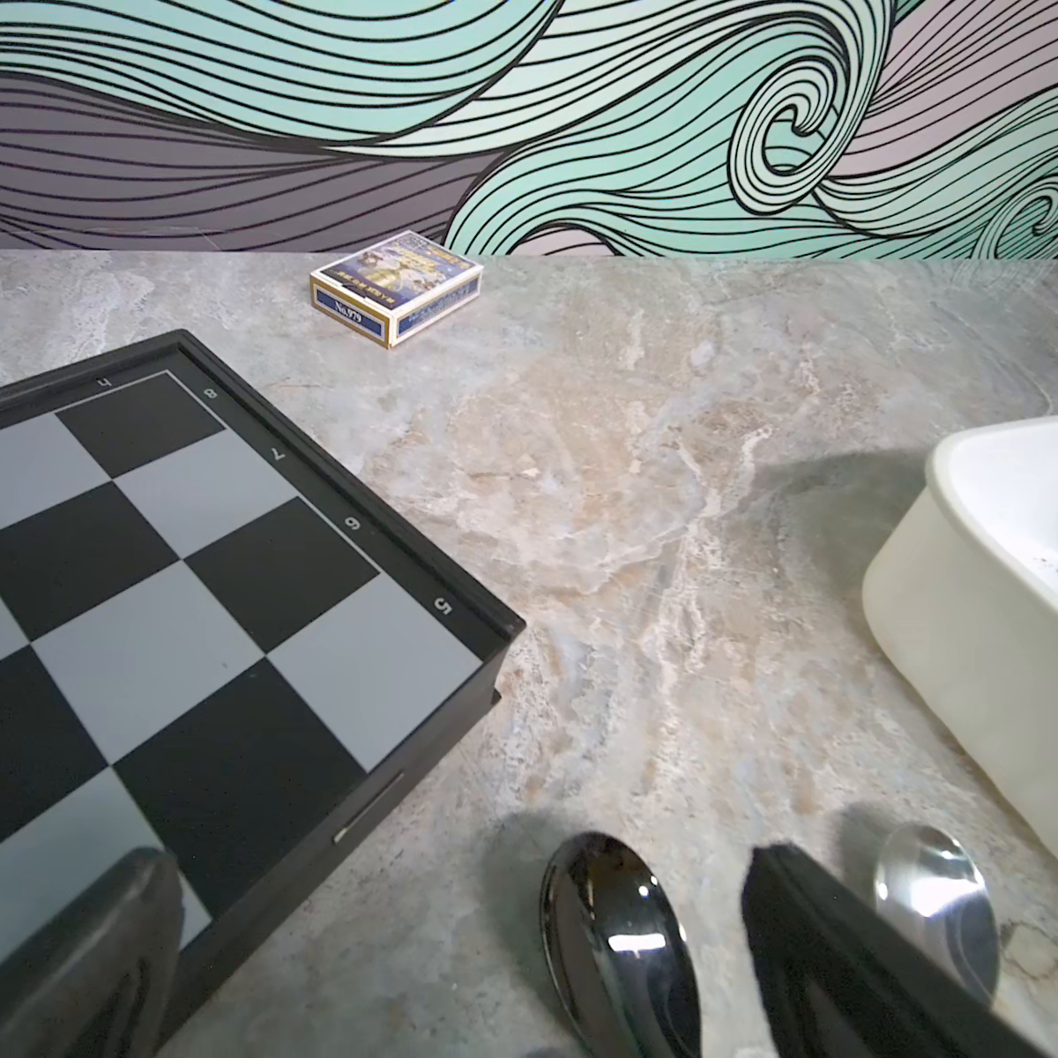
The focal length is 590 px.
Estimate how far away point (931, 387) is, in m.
0.384
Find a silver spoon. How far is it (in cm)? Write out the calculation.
Position in the image: (617, 957)
Edge pixels: (549, 970), (682, 933)
Apparent size = √((682 − 549)² + (970 − 933)²) = 138 px
Real size ≈ 3.2 cm
Distance from the camera = focal length × real size ÷ apparent size = 590 × 3.2 ÷ 138 = 13.7 cm
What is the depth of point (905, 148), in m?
0.495
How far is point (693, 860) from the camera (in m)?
0.173
